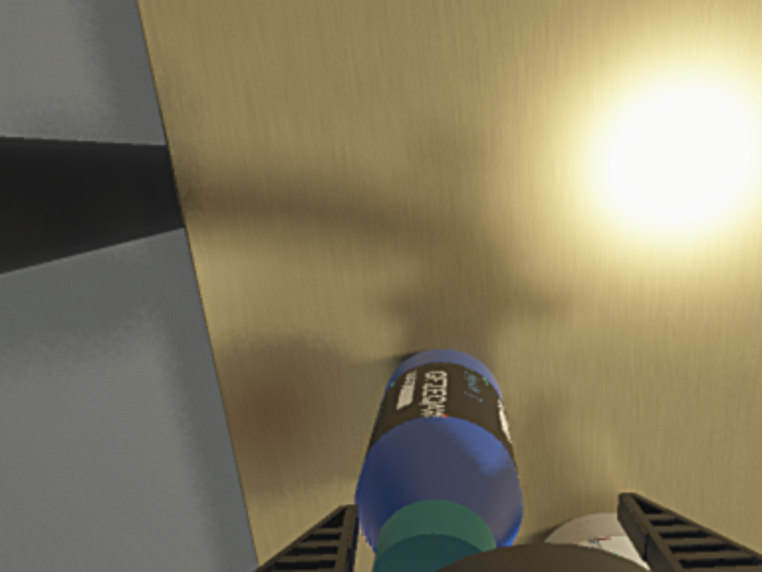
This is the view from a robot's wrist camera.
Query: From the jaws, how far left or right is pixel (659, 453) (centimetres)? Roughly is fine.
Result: right: 8 centimetres
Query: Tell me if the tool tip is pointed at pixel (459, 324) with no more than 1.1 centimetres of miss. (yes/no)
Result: no
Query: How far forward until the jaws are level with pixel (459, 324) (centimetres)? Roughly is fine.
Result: around 9 centimetres
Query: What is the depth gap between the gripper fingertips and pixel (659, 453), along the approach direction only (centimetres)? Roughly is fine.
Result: around 8 centimetres
